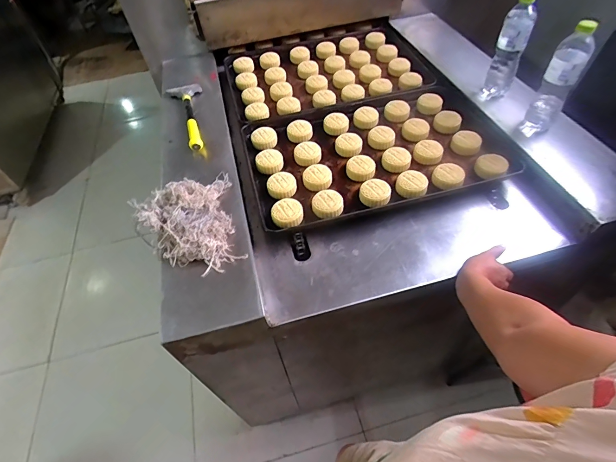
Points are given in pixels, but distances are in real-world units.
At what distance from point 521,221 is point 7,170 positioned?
238.9 centimetres

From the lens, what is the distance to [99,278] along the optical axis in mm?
1791

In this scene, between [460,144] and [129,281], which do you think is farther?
[129,281]

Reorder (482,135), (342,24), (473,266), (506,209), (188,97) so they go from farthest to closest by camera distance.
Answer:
(342,24), (188,97), (482,135), (506,209), (473,266)

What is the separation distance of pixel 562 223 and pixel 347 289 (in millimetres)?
486

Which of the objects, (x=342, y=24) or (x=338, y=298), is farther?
(x=342, y=24)

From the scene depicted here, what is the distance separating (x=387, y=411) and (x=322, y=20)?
1446mm

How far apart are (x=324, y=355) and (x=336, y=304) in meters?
0.276

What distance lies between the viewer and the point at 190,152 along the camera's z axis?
840 millimetres

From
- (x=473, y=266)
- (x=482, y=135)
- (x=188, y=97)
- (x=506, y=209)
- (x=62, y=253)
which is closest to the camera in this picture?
(x=473, y=266)

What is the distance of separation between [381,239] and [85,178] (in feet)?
6.912

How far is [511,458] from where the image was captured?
25.1 centimetres

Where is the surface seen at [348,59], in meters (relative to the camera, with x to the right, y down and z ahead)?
(0.128, -0.548, 1.102)

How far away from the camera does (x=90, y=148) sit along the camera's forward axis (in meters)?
2.369

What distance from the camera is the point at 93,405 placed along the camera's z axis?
131.1 cm

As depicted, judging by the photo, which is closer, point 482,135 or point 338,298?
point 338,298

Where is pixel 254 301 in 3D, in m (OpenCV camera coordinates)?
(-0.093, 0.123, 0.603)

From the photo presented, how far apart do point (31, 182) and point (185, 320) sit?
2.257 meters

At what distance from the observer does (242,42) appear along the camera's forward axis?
1138 millimetres

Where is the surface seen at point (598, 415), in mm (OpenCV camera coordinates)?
(193, 123, 230)

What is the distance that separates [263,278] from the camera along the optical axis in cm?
69.2

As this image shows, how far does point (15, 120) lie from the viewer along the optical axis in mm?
2018

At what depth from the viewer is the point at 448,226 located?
74.4 cm
